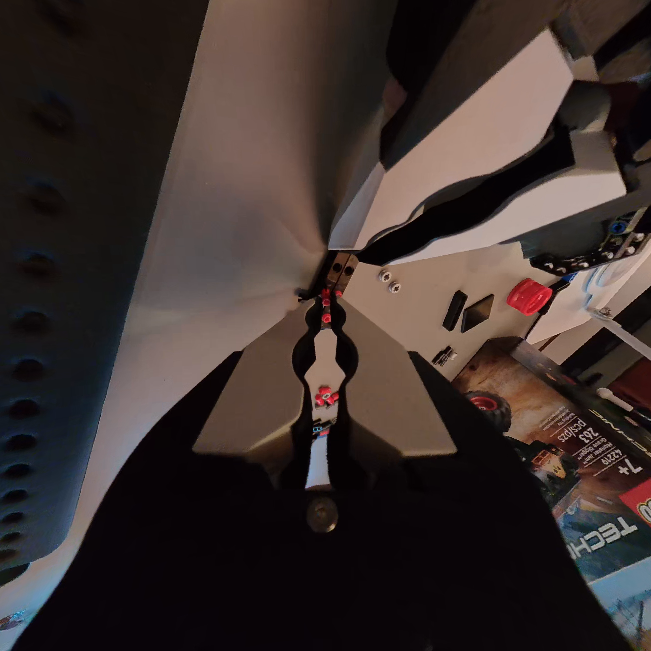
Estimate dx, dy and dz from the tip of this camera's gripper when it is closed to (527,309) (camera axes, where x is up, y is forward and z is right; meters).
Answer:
(0.000, 0.107, 0.191)

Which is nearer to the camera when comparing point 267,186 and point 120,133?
point 120,133

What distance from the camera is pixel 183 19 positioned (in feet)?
0.242

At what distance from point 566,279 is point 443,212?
271 mm

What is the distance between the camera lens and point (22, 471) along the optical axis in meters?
0.128

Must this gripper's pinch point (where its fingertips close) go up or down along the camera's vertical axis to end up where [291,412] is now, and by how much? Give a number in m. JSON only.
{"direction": "down", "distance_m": 0.038}

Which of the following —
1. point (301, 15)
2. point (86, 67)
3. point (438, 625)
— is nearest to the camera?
point (438, 625)

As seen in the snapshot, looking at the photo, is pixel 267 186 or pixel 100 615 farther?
pixel 267 186

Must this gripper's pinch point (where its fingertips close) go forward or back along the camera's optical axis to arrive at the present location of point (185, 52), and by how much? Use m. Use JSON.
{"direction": "back", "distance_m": 0.073}

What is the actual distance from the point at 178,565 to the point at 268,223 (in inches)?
4.72

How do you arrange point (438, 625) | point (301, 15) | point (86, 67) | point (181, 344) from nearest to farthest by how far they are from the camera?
point (438, 625), point (86, 67), point (301, 15), point (181, 344)

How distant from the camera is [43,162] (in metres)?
0.073

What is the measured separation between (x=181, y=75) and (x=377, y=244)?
0.319ft

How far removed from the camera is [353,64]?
0.341 ft

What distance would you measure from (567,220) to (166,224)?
0.499 ft

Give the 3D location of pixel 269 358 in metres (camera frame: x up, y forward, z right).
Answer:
(-0.011, 0.091, -0.019)

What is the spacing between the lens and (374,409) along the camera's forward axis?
74mm

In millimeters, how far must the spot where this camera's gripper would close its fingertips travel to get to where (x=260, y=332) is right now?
46

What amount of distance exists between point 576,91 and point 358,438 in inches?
4.66

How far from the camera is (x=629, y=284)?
0.406m

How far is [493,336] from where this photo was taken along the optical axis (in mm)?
313

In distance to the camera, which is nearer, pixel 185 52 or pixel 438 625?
pixel 438 625

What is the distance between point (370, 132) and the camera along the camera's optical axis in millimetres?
121

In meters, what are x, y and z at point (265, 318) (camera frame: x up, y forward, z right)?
(0.004, 0.160, -0.035)

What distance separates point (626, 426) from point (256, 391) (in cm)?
33.8

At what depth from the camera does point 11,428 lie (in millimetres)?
113

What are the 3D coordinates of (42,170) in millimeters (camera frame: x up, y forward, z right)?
(42, 74, -76)
